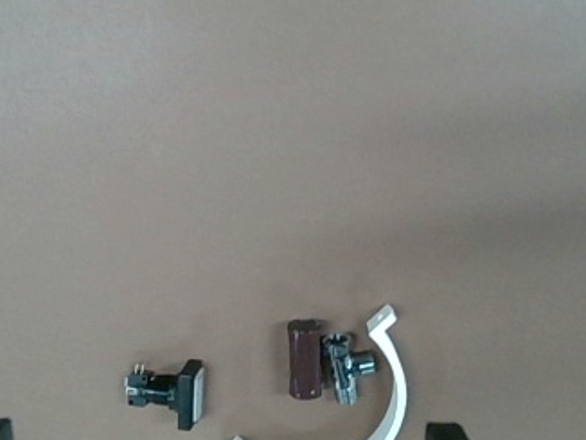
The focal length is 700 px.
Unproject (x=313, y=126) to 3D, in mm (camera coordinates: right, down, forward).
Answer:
(16, -75, 561)

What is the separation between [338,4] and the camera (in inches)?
21.37

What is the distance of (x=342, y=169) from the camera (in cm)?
57.0

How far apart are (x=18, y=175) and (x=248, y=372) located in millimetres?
253

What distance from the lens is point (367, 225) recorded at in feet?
1.90

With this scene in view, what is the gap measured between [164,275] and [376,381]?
20.3cm

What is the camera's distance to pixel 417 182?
57.5cm

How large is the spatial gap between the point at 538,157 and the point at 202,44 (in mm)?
288

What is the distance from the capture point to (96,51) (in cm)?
53.9

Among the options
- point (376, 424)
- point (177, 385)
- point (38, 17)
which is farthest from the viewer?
point (376, 424)

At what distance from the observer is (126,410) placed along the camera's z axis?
602mm

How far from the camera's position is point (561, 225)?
59.0cm

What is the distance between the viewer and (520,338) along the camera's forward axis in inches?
23.93

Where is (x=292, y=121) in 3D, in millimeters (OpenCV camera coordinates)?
(-1, -80, 559)

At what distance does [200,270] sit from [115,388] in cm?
12.9

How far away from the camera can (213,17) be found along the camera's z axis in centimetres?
53.9

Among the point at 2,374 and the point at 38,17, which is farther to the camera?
the point at 2,374

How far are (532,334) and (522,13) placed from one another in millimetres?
269

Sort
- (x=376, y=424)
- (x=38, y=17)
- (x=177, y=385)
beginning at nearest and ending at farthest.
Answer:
(x=38, y=17), (x=177, y=385), (x=376, y=424)

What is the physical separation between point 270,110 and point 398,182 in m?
0.12

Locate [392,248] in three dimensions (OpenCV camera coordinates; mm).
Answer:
(82, 24, 586)

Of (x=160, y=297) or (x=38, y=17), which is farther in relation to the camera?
(x=160, y=297)

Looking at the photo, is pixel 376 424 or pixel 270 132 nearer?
pixel 270 132
